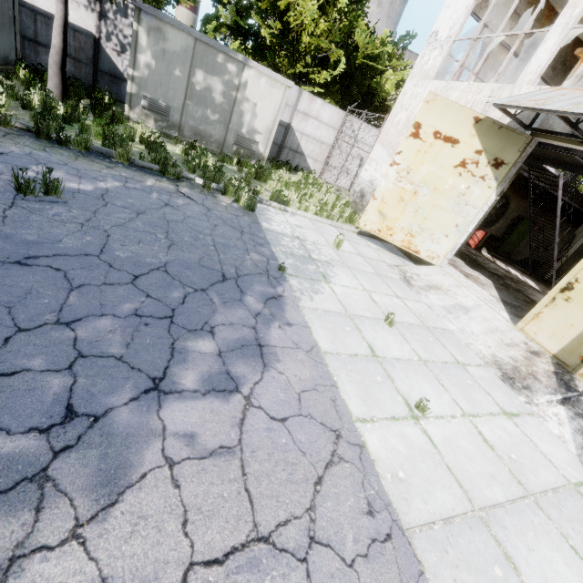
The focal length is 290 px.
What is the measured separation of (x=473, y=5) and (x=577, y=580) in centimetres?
1452

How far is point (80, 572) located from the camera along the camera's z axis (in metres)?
1.58

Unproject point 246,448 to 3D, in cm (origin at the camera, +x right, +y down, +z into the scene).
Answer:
(-38, 134, 248)

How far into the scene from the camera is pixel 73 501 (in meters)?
1.80

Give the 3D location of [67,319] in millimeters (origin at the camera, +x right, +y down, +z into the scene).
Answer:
(-2182, 271, 2844)

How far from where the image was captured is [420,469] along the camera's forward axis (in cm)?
301

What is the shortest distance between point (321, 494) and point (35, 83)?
13416 mm

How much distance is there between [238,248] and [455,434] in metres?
4.49

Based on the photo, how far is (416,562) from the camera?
227 centimetres

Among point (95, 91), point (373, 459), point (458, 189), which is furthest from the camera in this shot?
point (95, 91)

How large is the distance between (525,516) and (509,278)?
40.4 feet

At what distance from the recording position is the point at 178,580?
1.70m

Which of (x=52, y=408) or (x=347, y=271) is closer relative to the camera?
(x=52, y=408)

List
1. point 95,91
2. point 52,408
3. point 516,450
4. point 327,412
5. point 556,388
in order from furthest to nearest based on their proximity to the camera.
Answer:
point 95,91
point 556,388
point 516,450
point 327,412
point 52,408

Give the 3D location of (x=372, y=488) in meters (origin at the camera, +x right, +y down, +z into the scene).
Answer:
(0.73, 1.78, 2.63)

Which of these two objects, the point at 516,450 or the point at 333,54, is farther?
the point at 333,54

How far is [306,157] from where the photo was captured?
663 inches

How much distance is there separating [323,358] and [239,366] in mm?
1219

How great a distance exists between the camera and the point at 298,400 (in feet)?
10.3

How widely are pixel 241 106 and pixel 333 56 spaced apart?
6958mm

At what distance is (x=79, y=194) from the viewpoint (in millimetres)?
4930

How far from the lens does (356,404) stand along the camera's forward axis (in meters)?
3.41
